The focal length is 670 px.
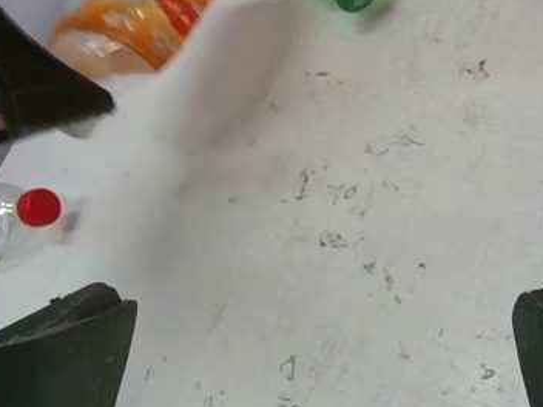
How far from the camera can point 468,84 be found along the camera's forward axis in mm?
392

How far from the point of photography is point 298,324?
38.7cm

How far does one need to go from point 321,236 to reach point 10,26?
0.703 ft

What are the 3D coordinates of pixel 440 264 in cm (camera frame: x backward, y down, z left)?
(-34.6, 3.2, -8.9)

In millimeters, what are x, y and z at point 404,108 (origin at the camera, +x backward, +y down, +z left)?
(-415, -59, -84)

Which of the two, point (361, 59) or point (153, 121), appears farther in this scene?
point (153, 121)

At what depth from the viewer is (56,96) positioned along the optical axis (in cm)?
41.3

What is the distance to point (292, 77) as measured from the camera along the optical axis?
0.50 metres

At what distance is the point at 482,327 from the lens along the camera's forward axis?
1.036 ft

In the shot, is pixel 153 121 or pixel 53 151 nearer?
pixel 153 121

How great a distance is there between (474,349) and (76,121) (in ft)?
0.89

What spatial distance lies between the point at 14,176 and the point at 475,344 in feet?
1.74

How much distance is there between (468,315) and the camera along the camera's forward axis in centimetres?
32.3

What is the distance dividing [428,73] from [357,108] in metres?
0.05

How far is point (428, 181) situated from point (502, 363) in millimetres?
117

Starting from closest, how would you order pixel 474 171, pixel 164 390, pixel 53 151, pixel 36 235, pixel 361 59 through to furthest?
pixel 474 171, pixel 164 390, pixel 361 59, pixel 36 235, pixel 53 151

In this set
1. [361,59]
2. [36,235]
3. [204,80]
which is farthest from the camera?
[36,235]

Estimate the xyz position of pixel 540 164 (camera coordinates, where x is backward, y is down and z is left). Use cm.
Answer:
(-33.7, -2.0, -14.0)

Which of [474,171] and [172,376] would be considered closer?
[474,171]

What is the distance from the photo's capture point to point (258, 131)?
0.49 metres

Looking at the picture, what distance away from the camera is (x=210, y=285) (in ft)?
1.47

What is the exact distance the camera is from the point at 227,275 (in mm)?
442
